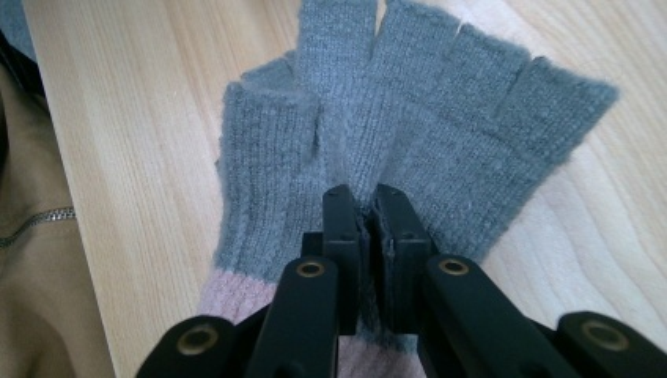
The distance between the lens and the spot at pixel (521, 243) is 0.155m.
Along the camera's viewing axis, the spot at pixel (114, 48) is 0.192m out.
Looking through the camera, the spot at pixel (631, 290) is about 0.148m away.
